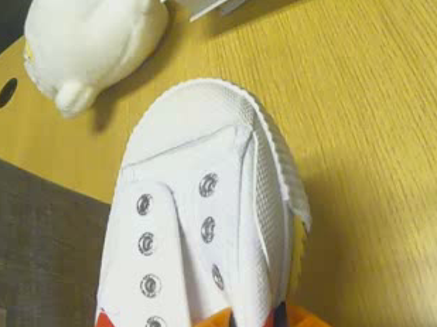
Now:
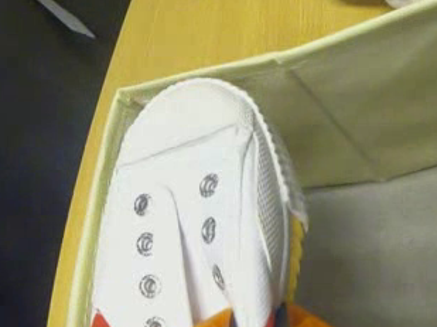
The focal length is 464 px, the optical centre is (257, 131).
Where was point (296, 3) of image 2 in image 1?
[47, 108]
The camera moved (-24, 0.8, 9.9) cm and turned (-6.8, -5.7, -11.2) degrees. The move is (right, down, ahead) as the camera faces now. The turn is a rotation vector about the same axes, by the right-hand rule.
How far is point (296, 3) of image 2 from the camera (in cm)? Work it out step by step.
Same point in image 1: (47, 108)
Lens distortion: too large to triangulate
Depth by eye ≈ 47.6 cm
